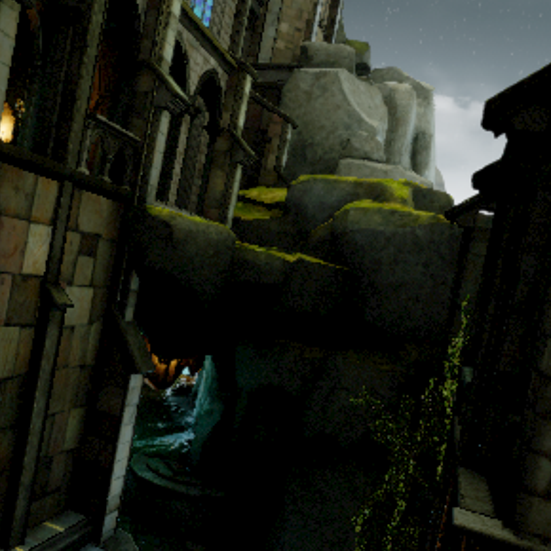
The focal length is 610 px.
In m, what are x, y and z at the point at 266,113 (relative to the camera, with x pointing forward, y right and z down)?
(29.69, -0.65, -7.75)

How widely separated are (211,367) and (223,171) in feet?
24.5

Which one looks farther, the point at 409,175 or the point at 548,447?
the point at 409,175

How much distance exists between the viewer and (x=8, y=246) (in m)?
10.9

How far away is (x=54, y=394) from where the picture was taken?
13252 mm

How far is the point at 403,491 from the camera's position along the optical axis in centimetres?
1557

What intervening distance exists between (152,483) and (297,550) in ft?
19.1

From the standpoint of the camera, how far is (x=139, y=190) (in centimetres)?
1481

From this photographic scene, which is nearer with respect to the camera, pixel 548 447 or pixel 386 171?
pixel 548 447

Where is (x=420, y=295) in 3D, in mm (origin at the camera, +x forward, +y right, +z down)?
(18283, 3925, 592)

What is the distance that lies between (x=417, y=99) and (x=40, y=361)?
98.1ft

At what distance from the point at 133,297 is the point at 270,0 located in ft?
67.6

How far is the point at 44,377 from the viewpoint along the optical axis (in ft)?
40.2

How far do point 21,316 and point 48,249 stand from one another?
151 centimetres

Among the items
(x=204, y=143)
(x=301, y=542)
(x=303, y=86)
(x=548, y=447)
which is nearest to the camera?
(x=548, y=447)

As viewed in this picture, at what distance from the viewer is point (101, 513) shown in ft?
47.5

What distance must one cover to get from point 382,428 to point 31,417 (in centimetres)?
932

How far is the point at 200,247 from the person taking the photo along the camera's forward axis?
15382 millimetres

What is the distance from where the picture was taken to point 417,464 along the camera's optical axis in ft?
49.1

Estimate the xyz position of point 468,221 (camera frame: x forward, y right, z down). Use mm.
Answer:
(15223, 4299, -1236)

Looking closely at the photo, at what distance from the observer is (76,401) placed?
14266 mm

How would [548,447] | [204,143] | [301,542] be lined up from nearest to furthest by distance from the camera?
[548,447] < [301,542] < [204,143]

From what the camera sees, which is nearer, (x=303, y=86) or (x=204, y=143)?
(x=204, y=143)
